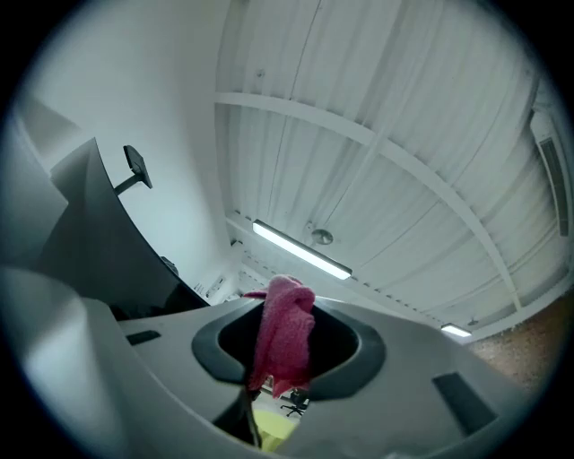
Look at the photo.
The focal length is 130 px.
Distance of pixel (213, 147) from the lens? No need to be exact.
1.3m

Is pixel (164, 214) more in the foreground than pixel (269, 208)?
Yep

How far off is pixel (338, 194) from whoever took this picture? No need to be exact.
1.2m

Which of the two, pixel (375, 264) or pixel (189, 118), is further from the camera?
Pixel (375, 264)

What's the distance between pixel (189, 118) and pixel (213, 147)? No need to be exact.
0.5m

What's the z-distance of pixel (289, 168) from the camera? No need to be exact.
1.3m

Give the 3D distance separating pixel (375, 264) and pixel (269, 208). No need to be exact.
1.6m

